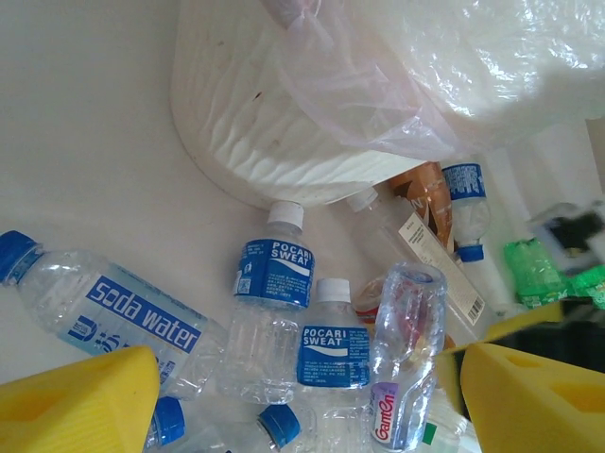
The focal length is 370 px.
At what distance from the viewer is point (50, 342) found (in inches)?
10.28

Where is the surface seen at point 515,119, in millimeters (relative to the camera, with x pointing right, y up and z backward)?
(84, 42, -145)

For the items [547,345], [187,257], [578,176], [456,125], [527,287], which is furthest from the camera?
[578,176]

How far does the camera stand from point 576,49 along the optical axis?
0.113 metres

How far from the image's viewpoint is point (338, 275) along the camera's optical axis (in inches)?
15.04

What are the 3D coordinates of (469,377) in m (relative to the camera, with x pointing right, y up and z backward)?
(0.041, -0.037, -0.091)

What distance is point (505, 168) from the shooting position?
0.563 meters

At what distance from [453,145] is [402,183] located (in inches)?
9.89

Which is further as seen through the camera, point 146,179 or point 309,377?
point 146,179

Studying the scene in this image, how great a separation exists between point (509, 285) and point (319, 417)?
0.344m

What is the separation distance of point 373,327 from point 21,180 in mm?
303

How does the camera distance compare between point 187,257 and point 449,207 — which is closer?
point 187,257

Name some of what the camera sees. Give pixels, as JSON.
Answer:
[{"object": "clear tilted bottle", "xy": [406, 350]}, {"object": "soda water bottle", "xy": [114, 312]}]

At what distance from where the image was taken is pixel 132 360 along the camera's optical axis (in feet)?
0.271

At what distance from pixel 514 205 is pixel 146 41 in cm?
52.6

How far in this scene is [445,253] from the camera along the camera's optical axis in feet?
1.245

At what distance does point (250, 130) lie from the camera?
9.63 inches

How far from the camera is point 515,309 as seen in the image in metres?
0.481
